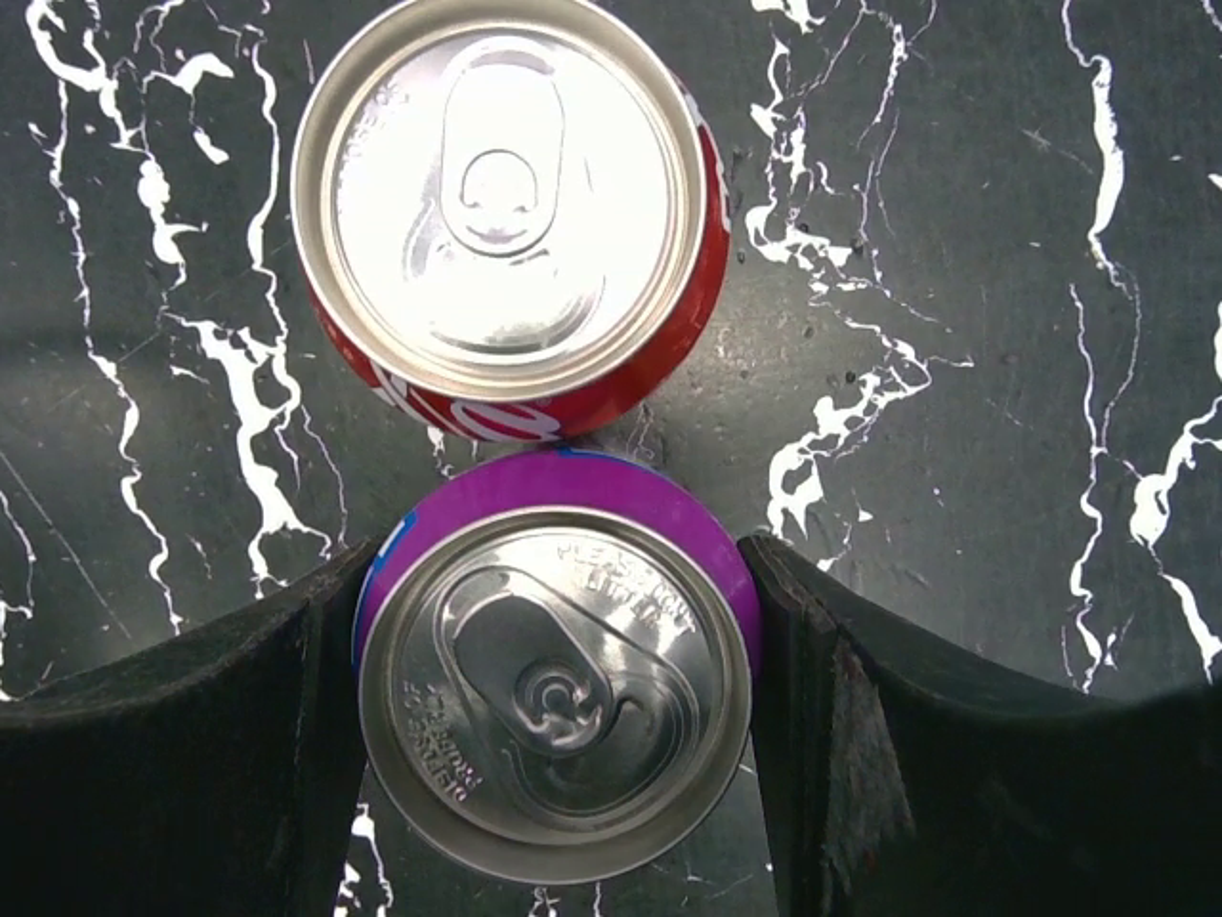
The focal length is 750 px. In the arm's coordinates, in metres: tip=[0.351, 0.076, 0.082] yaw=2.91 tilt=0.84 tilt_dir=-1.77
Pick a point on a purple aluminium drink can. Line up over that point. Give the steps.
Purple aluminium drink can: pixel (554, 698)
Where the gripper would land: (571, 550)
Error right in the image ≈ 0.001 m
Error up in the image ≈ -0.012 m
Image right, in the arm's axes = (cos(yaw), sin(yaw)) = (cos(2.91), sin(2.91)) = (-0.973, 0.230)
Image up, in the arm's axes = (-sin(yaw), cos(yaw)) = (-0.230, -0.973)
Move = error right × image right + error up × image up = 0.001 × (-0.973, 0.230) + (-0.012) × (-0.230, -0.973) = (0.002, 0.012) m
Goal = tip + move = (0.351, 0.076) + (0.002, 0.012) = (0.353, 0.088) m
Length of the move = √(0.002² + 0.012²) = 0.012 m
Lined up already (within 0.02 m)? 0.012 < 0.02, so yes
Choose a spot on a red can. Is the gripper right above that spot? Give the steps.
Red can: pixel (506, 209)
Where the gripper would land: (571, 550)
Error right in the image ≈ -0.005 m
Error up in the image ≈ 0.051 m
Image right, in the arm's axes = (cos(yaw), sin(yaw)) = (cos(2.91), sin(2.91)) = (-0.973, 0.230)
Image up, in the arm's axes = (-sin(yaw), cos(yaw)) = (-0.230, -0.973)
Move = error right × image right + error up × image up = -0.005 × (-0.973, 0.230) + 0.051 × (-0.230, -0.973) = (-0.007, -0.051) m
Goal = tip + move = (0.351, 0.076) + (-0.007, -0.051) = (0.344, 0.025) m
Length of the move = √((-0.007)² + (-0.051)²) = 0.051 m
Lined up (within 0.02 m)? 0.051 ≥ 0.02, so no
